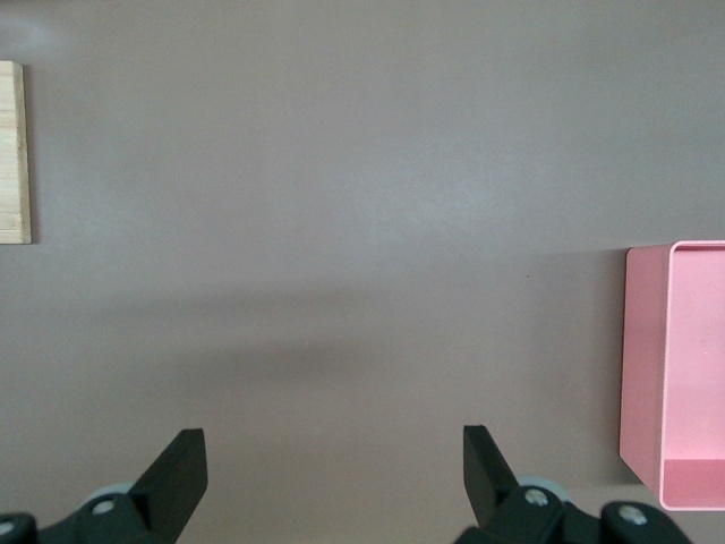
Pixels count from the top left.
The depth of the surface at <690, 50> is 57 cm.
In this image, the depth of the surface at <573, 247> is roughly 60 cm.
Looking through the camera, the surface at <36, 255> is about 61 cm away.
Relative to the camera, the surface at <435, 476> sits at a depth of 63 cm.
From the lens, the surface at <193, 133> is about 59 cm away.
